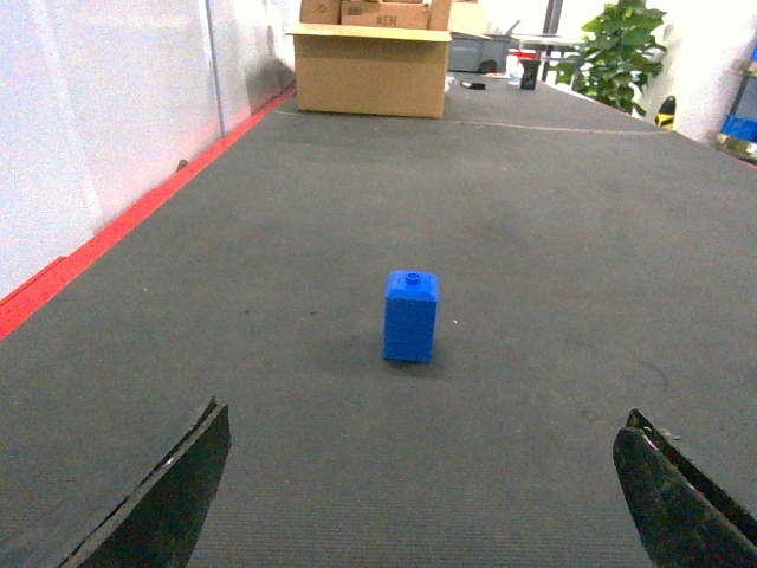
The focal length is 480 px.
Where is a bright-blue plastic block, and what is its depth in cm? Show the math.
Location: (411, 290)
Endpoints: (407, 359), (414, 271)
Apparent size = sqrt((414 - 407)^2 + (359 - 271)^2) = 88 px
Actual size ≈ 8.3 cm
Distance = focal length * actual size / apparent size = 480 * 8.3 / 88 = 45.3 cm
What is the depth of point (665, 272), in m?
0.64
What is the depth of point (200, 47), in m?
1.03
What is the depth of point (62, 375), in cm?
41.5
